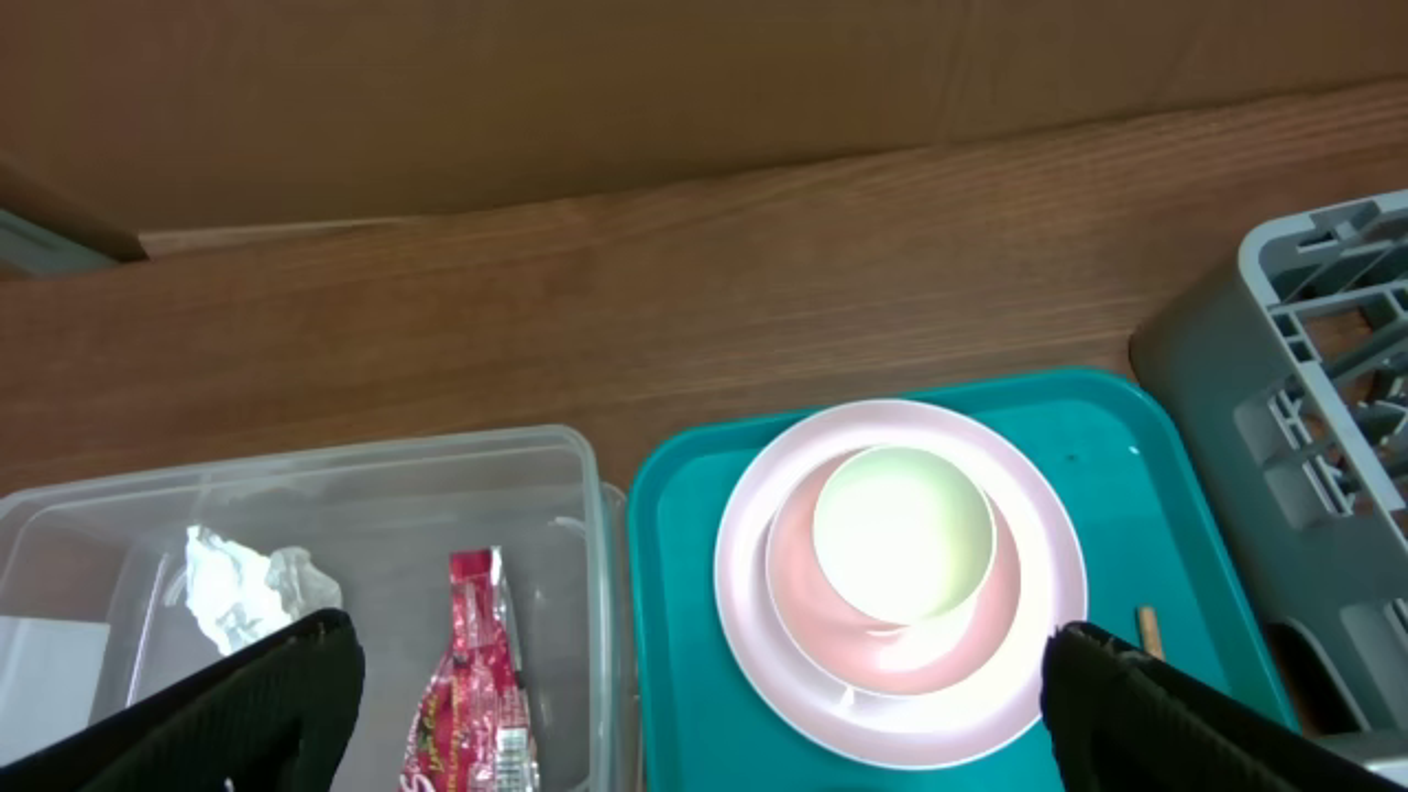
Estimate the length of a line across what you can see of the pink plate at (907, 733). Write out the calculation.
Actual size ≈ 18.4 cm
Edges: (819, 745), (971, 420)
Apparent size = √((971 - 819)² + (745 - 420)²) = 359 px
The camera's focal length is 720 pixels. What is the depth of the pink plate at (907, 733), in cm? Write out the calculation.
Depth = focal length · actual size / apparent size = 720 · 18.4 / 359 = 36.9 cm
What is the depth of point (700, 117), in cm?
46.2
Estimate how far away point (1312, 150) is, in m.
0.46
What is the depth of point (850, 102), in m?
0.46
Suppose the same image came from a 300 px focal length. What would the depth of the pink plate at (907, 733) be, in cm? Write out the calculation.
Depth = focal length · actual size / apparent size = 300 · 18.4 / 359 = 15.4 cm
